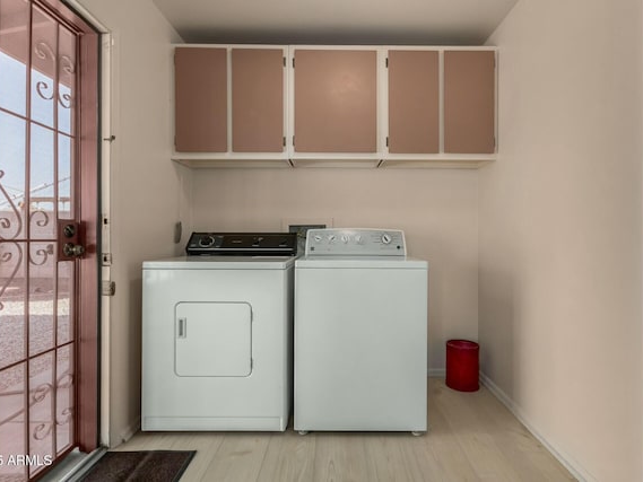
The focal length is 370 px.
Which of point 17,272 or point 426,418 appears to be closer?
point 17,272

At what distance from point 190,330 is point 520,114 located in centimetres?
215

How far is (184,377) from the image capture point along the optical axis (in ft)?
6.20

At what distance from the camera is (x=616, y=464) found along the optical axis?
1316mm

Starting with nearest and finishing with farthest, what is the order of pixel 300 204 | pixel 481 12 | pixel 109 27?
1. pixel 109 27
2. pixel 481 12
3. pixel 300 204

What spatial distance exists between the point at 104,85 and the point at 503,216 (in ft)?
7.55

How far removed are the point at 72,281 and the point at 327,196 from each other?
5.43 ft

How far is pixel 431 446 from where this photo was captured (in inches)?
70.3

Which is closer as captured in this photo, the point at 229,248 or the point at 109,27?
the point at 109,27

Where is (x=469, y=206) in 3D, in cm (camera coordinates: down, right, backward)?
(-26, 112, -273)

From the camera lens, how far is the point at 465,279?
8.95 ft

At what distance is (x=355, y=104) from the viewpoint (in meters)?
2.32

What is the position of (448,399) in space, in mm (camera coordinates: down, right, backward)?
(1008, 809, -2314)

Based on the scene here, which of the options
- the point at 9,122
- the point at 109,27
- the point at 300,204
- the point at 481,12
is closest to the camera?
the point at 9,122

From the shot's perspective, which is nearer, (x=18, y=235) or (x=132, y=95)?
(x=18, y=235)

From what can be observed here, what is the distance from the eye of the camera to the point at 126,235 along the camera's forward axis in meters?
1.88

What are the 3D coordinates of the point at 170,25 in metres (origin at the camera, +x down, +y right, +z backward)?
(-1.37, -0.96, -2.37)

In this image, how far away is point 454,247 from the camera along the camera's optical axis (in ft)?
8.97

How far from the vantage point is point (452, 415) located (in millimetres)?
2089

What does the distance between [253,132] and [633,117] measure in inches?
75.0

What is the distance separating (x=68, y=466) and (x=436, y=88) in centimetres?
275

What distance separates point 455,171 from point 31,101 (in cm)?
247

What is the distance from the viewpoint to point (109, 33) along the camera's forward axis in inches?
68.5
